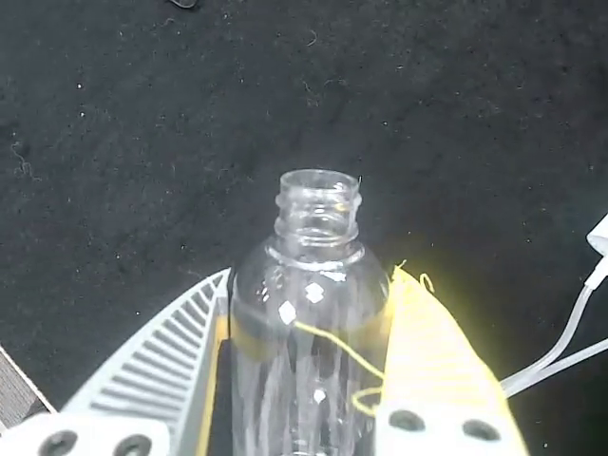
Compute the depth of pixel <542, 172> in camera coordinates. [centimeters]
Approx. 18.6 cm

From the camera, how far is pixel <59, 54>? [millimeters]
Approx. 224 mm

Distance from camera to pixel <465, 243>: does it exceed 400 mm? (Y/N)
N

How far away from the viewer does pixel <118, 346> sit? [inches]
Approx. 8.5 in

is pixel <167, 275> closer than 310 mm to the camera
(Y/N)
Y

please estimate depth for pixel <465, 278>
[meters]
Approx. 0.190 m

